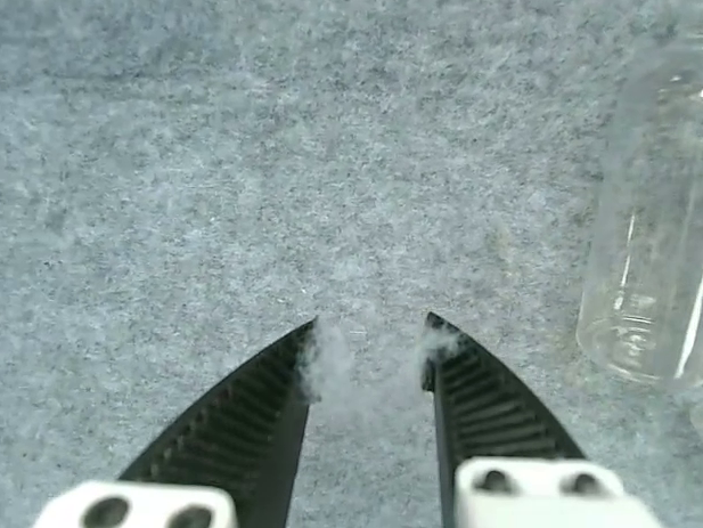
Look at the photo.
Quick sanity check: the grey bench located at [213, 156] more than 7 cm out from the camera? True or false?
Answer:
True.
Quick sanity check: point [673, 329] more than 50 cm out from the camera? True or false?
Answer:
False.
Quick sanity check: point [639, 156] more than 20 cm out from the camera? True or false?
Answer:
False.
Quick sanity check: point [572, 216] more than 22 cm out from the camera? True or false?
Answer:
False.
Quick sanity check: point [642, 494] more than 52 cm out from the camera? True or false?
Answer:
False.
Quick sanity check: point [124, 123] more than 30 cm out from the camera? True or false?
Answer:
False.
